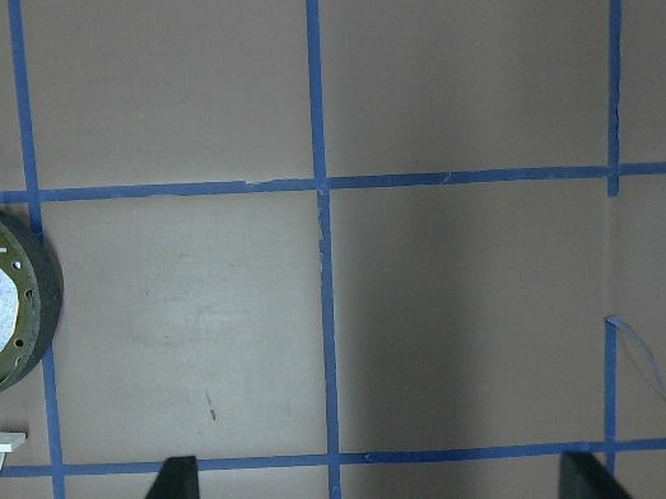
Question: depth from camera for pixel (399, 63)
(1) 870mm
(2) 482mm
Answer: 2

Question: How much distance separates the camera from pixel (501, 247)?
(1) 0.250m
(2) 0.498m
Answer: 2

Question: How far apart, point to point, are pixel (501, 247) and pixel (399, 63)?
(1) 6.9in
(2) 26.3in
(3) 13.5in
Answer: 1

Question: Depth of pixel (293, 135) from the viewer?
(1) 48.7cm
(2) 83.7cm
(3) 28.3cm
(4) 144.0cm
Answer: 1

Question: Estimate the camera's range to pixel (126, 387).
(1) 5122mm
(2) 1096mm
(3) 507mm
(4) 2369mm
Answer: 3

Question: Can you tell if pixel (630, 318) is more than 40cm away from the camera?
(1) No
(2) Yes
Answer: 2

